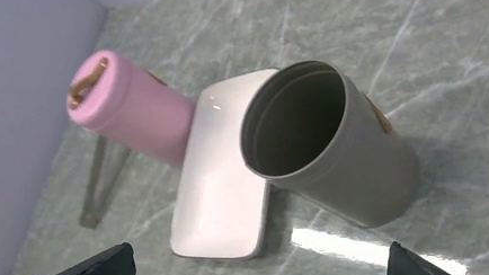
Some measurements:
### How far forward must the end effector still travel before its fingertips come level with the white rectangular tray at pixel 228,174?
319 millimeters

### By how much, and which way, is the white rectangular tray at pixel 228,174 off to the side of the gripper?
left: 59 millimeters

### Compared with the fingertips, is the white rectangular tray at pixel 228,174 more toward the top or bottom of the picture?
top

